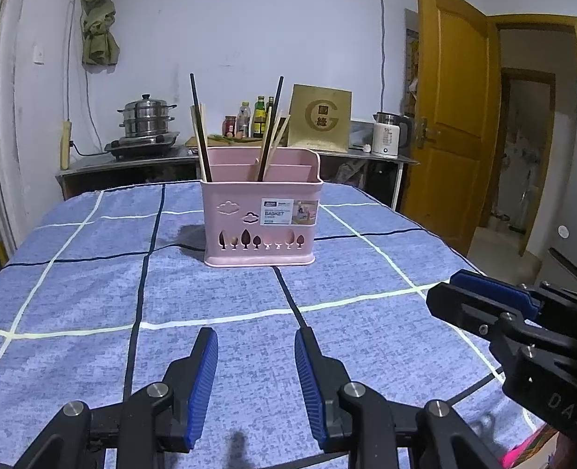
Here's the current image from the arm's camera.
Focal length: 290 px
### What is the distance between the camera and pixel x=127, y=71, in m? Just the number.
1.31

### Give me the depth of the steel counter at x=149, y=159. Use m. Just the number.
1.13

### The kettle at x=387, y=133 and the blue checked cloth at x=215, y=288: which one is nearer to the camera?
blue checked cloth

